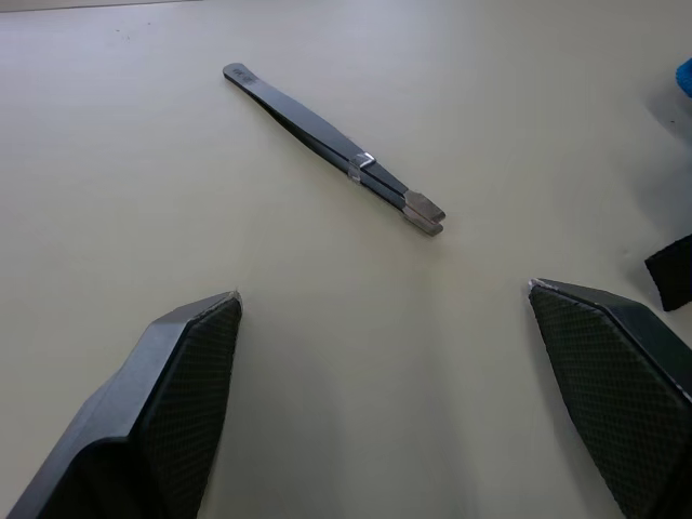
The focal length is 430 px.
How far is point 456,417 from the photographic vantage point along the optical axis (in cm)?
9.0

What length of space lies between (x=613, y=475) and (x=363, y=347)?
0.170ft

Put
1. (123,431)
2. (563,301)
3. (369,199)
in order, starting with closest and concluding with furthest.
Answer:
(123,431)
(563,301)
(369,199)

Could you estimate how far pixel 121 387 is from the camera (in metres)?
0.061

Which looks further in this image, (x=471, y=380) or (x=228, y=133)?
(x=228, y=133)

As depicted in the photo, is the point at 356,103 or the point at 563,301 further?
the point at 356,103

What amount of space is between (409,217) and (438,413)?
0.051m

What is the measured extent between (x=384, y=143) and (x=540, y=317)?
6.8cm

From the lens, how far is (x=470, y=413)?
9.1 cm

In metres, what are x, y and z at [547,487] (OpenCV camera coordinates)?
(0.040, 0.046, 0.084)

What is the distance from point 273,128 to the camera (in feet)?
0.455

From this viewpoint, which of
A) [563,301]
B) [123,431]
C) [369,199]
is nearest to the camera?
[123,431]

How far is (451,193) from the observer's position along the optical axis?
4.79 inches

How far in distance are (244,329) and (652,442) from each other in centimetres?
7.9

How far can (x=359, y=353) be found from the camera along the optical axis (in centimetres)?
9.7

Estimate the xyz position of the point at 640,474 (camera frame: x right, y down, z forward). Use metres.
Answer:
(0.045, 0.033, 0.064)

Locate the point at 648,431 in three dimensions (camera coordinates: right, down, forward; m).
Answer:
(0.044, 0.026, 0.062)

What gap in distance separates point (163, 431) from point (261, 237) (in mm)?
62

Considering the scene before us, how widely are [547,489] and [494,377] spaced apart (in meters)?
0.023

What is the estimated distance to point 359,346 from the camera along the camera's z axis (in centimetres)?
9.8

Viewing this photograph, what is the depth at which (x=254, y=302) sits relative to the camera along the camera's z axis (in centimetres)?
10.3

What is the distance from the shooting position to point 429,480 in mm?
82
